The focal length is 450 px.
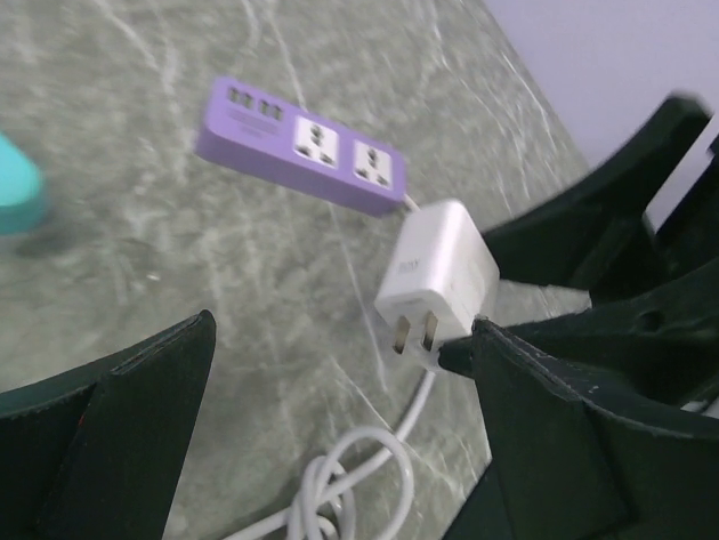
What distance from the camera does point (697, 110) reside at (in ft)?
0.547

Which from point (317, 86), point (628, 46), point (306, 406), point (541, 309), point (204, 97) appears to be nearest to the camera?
point (306, 406)

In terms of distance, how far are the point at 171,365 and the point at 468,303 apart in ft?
0.381

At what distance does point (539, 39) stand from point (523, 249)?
1.770 ft

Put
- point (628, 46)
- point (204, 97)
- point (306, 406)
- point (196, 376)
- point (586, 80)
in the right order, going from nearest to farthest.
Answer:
point (196, 376) < point (306, 406) < point (204, 97) < point (628, 46) < point (586, 80)

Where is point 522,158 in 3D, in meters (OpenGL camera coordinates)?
(0.196, 0.135, -0.538)

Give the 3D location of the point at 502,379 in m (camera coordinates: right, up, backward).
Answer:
(0.038, -0.029, -0.117)

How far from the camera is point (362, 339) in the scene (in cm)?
32.7

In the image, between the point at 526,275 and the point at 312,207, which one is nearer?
the point at 526,275

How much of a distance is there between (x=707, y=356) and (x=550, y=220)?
85 millimetres

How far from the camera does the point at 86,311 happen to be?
237 millimetres

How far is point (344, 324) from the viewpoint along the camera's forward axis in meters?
0.323

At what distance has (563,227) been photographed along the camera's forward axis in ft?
0.676

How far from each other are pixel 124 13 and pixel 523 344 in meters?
0.344

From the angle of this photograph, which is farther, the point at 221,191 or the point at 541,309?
the point at 541,309

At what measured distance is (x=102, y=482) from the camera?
0.278 feet

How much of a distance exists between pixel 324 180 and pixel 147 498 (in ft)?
0.837

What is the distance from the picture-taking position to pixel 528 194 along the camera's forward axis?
1.701 ft

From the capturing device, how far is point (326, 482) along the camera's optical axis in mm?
255

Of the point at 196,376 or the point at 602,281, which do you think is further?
the point at 602,281

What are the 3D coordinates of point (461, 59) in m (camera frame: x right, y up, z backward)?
(0.123, 0.253, -0.538)

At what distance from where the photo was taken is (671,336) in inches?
5.25

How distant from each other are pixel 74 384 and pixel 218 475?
18.6 centimetres
